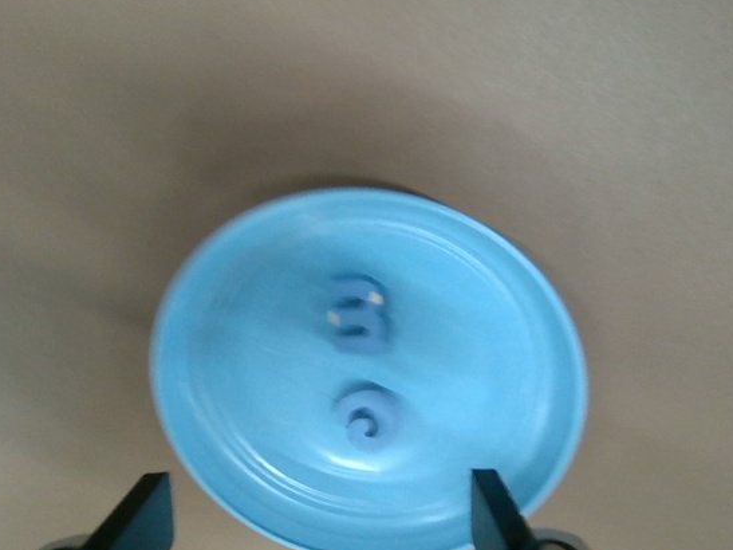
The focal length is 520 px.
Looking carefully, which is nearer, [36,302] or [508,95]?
[508,95]

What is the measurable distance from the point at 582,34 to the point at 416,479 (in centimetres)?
21.8

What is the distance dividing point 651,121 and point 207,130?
7.23 inches

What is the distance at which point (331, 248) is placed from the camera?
0.760ft

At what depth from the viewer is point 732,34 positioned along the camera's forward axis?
0.646 feet

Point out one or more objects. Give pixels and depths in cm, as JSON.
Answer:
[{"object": "blue plate", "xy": [493, 323], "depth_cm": 23.6}]

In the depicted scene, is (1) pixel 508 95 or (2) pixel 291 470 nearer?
(1) pixel 508 95

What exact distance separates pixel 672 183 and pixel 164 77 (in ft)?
0.711

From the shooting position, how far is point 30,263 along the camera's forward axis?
0.255m

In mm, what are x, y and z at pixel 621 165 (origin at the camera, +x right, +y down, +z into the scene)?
(104, -45, 215)

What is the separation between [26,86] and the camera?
0.743 ft

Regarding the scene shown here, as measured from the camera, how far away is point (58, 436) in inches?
11.38

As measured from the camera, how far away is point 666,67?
202 millimetres

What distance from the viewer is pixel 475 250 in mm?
219

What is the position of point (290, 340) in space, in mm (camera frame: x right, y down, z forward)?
(-37, 32, 251)

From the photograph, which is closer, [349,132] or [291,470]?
[349,132]

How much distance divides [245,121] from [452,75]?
8.8cm

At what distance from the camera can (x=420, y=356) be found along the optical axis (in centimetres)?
24.8
